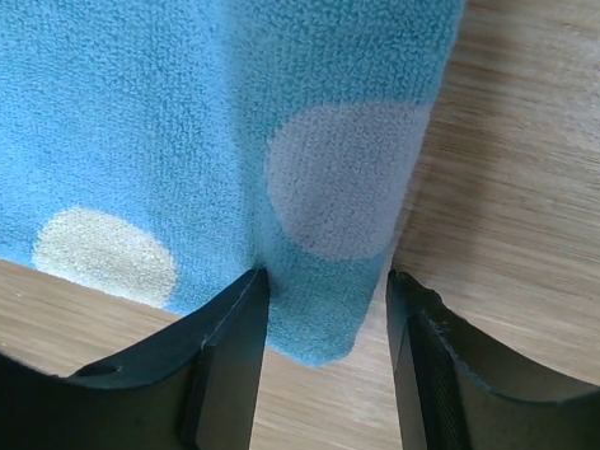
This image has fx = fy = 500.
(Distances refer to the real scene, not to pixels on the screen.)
<question>How far do you reckon the spot at (234, 48) is from the spot at (501, 293)? Roughly is fine. Reply in plain English.</question>
<answer>Estimated: 98 mm.</answer>
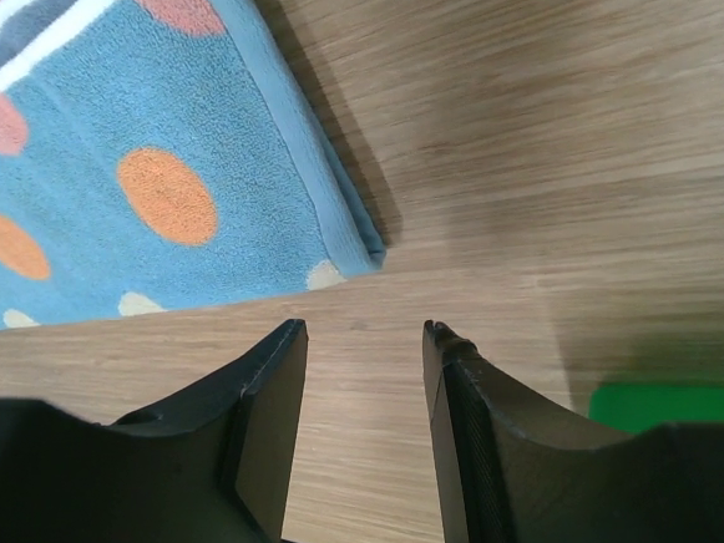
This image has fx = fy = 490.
<question>How far do you reckon the spot at (338, 39) is from the spot at (428, 487)? Roughly is fine. Reply in plain English.</question>
<answer>Estimated: 234 mm.</answer>
